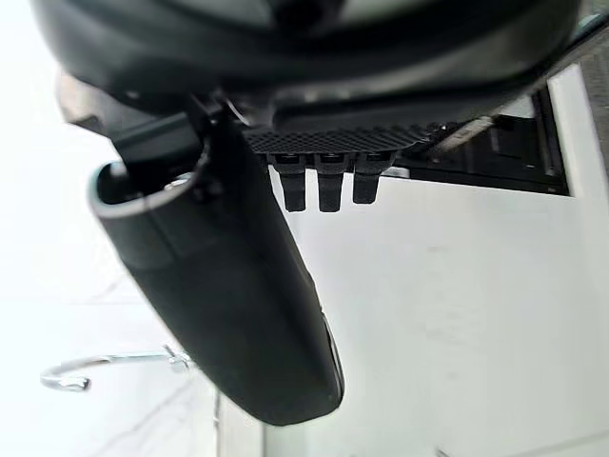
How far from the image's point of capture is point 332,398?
83mm

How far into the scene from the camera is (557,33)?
0.150 feet

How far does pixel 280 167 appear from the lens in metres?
0.133

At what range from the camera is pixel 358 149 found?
0.097 meters

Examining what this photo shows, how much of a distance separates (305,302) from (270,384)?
0.072ft

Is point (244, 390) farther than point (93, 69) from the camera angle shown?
Yes

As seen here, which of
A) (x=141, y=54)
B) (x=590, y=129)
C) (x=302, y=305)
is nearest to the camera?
(x=141, y=54)

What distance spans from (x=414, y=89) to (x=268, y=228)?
0.037 metres

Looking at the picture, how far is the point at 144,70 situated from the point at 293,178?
0.361 feet

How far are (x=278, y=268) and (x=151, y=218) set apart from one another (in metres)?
0.026

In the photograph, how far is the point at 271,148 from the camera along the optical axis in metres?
0.090

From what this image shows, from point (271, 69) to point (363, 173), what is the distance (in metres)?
0.124

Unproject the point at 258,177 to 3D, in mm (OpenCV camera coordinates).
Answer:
(-10, -11, 58)

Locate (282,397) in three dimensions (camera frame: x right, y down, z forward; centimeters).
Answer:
(-0.7, 4.3, 7.4)

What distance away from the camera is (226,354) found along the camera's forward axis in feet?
0.205

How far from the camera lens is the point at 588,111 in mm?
665

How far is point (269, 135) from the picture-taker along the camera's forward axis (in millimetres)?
79

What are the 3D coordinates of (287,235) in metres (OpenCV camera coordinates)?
(-0.005, 0.001, 0.067)

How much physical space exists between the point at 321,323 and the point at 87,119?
6.8 cm

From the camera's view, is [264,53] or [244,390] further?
[244,390]

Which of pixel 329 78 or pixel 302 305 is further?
pixel 302 305

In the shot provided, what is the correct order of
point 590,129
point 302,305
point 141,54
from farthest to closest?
1. point 590,129
2. point 302,305
3. point 141,54

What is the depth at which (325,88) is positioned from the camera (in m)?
0.049
